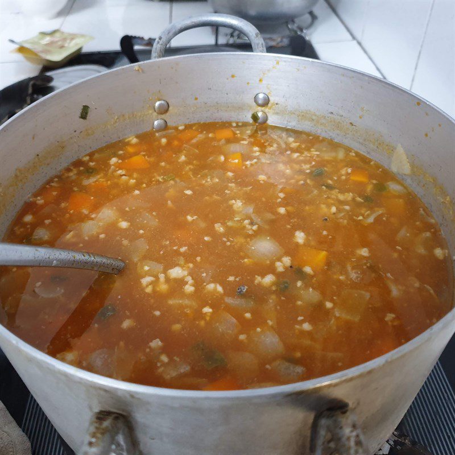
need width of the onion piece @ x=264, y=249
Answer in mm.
19 millimeters or so.
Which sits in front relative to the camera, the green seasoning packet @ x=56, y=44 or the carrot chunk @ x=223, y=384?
The carrot chunk is closer.
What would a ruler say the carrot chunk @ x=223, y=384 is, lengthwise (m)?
0.023 meters, roughly.
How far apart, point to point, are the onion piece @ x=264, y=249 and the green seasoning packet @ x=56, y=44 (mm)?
~411 millimeters
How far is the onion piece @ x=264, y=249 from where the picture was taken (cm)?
Somewhere near 53.4 centimeters.
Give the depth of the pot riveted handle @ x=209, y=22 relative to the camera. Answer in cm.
Roughly 60.8 centimeters.
